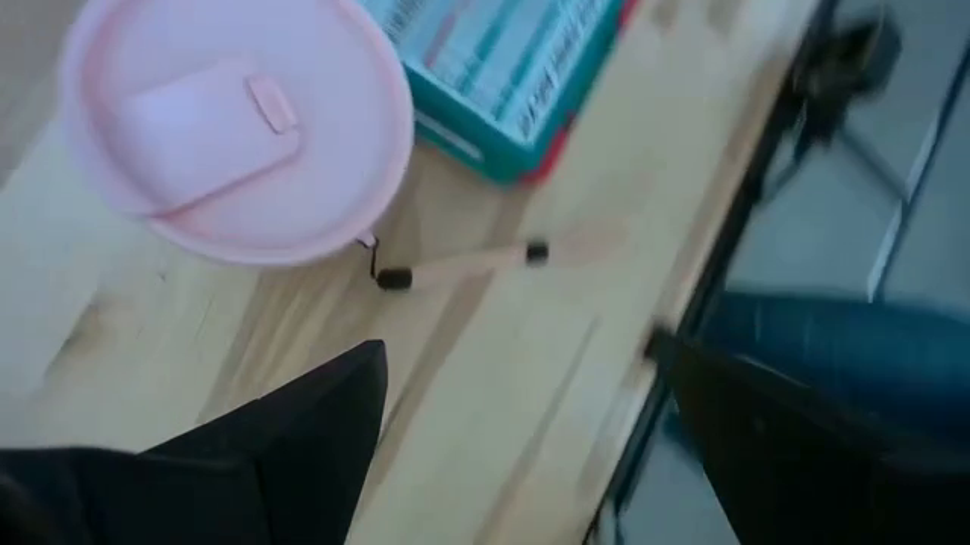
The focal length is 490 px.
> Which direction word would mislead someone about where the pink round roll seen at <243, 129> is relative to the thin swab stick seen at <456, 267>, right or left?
right
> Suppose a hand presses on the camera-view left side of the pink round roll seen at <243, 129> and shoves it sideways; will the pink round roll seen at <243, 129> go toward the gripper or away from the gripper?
toward the gripper
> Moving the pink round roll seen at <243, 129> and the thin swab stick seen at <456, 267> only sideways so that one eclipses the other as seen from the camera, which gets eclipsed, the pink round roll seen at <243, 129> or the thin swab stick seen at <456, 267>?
the thin swab stick
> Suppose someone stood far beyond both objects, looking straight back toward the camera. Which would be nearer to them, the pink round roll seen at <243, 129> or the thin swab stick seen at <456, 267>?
the thin swab stick
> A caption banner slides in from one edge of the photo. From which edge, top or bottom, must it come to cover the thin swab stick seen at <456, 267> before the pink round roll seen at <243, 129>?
bottom
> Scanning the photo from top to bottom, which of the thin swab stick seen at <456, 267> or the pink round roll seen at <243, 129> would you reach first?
the pink round roll
